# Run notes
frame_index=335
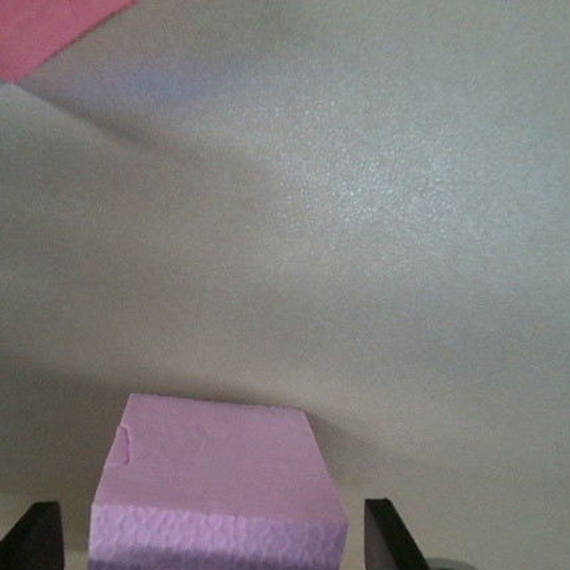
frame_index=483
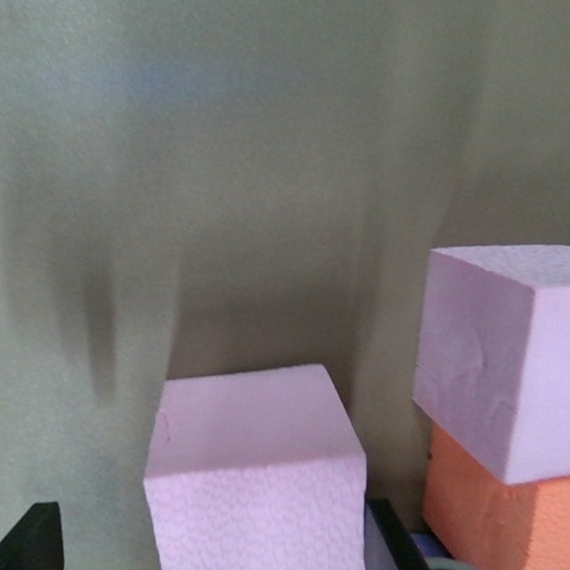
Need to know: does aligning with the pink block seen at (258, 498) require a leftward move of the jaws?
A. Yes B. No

B

